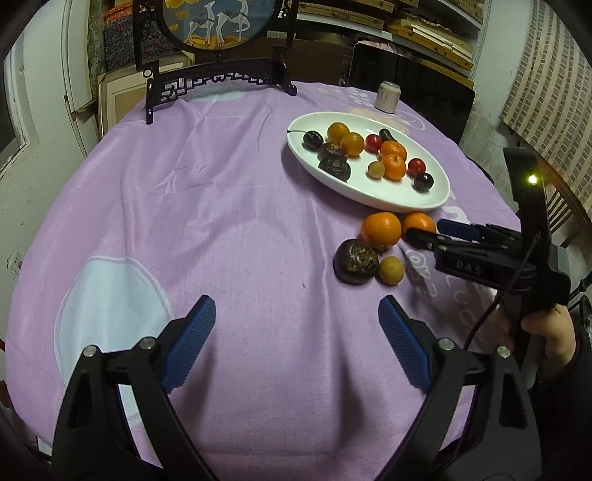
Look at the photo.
* **depth of pixel [207, 389]:** 12.1 cm.
* **pixel [455, 309] depth (from camera):** 18.6 cm.
* **pixel [156, 367] camera distance:** 5.9 cm.
